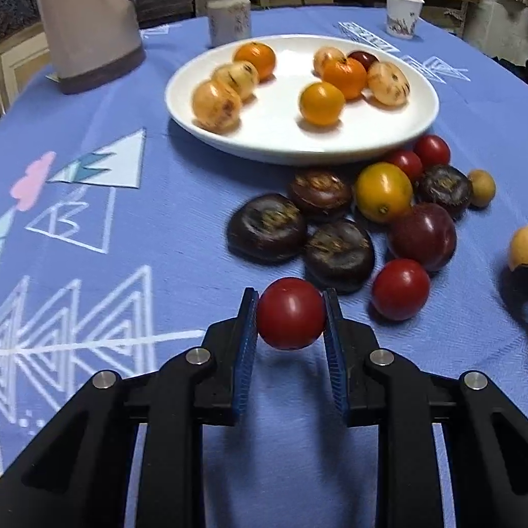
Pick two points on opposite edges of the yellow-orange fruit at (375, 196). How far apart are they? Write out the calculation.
True size ~ 3.7 cm
Endpoints: (357, 207), (408, 177)
Size in the image = sqrt((408 - 357)**2 + (207 - 177)**2) = 59 px
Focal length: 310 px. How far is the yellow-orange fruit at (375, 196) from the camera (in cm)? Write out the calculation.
Distance = focal length * true size / size in the image = 310 * 3.7 / 59 = 19.4 cm
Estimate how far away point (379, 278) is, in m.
0.148
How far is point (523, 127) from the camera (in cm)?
30.1
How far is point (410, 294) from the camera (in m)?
0.140
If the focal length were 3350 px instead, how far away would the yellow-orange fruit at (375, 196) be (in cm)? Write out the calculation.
Distance = focal length * true size / size in the image = 3350 * 3.7 / 59 = 210.1 cm
